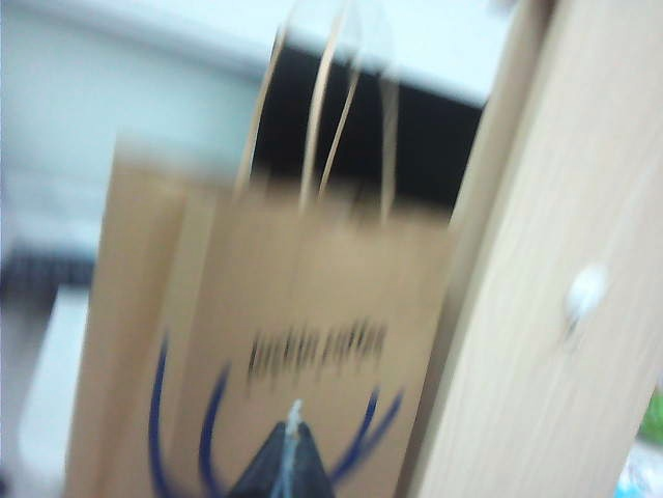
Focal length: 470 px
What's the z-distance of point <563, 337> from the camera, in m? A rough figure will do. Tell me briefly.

Point <563, 337> is at a depth of 0.37 m.

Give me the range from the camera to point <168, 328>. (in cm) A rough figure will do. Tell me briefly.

The camera sees point <168, 328> at a depth of 22 cm.

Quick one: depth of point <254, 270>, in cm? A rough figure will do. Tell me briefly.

The distance between the lens and point <254, 270> is 23 cm.

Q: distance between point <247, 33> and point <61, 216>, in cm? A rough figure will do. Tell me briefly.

A straight line from point <247, 33> to point <61, 216> would be 40 cm long.

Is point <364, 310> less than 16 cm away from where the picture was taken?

nope

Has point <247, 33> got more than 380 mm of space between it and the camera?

yep

